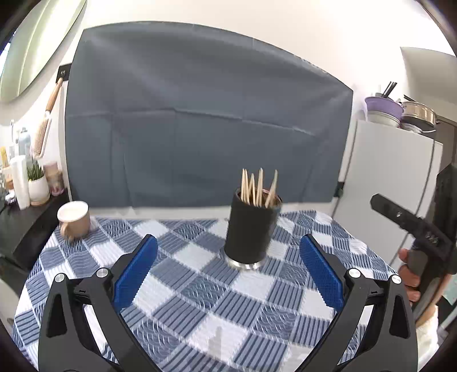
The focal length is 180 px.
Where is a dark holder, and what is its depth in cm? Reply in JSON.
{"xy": [250, 227], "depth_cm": 33.7}
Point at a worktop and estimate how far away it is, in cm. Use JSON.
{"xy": [200, 315], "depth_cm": 24.1}
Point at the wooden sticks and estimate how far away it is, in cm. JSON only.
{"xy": [260, 189], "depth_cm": 40.4}
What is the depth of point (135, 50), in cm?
33.8
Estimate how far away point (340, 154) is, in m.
0.742
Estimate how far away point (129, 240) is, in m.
0.382
